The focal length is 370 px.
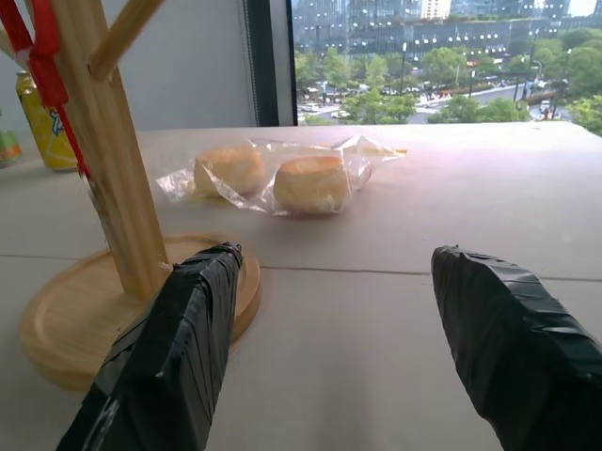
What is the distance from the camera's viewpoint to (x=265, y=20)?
0.756 metres

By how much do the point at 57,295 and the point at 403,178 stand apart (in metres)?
0.306

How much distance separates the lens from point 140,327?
6.2 centimetres

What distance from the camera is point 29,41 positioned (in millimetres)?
149

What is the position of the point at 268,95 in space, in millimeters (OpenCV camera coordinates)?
(-58, -287, 800)

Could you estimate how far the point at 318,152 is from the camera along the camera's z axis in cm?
35.7

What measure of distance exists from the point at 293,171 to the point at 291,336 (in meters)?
0.159

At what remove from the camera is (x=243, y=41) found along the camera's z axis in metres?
0.747

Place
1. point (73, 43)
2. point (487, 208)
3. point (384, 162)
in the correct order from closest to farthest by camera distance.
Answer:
point (73, 43), point (487, 208), point (384, 162)

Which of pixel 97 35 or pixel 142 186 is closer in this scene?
pixel 97 35

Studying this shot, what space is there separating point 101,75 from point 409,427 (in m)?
0.192

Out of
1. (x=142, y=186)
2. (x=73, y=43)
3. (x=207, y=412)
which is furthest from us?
(x=142, y=186)

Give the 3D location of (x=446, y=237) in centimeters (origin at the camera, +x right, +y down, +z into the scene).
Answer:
(10.9, 0.6, 26.9)

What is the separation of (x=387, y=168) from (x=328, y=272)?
0.651 feet

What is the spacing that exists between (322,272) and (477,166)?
25.2cm

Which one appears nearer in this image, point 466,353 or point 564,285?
point 466,353

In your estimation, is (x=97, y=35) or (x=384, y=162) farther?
(x=384, y=162)

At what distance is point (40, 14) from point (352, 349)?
0.636 feet

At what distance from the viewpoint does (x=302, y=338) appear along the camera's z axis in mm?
188

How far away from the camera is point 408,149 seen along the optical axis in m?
0.461

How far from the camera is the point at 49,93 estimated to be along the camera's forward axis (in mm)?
158

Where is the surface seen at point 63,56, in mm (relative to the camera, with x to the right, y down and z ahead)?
(-98, -72, 154)

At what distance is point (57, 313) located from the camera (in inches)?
7.93
